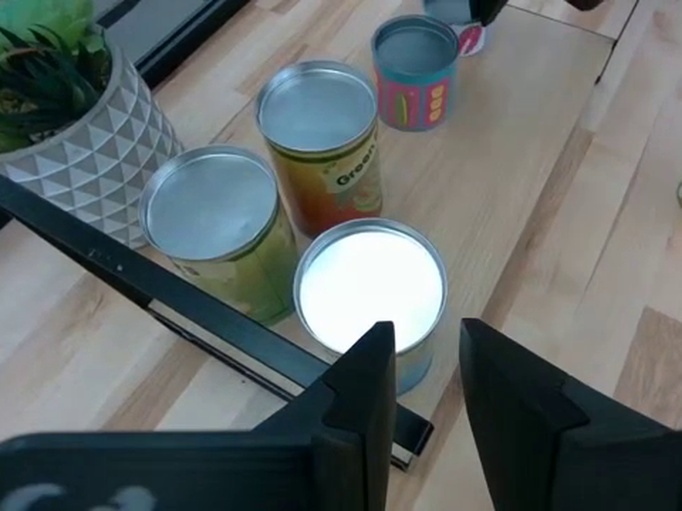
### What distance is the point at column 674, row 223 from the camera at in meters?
0.357 meters

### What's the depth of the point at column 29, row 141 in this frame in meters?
0.297 meters

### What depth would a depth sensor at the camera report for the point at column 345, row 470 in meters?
0.046 meters

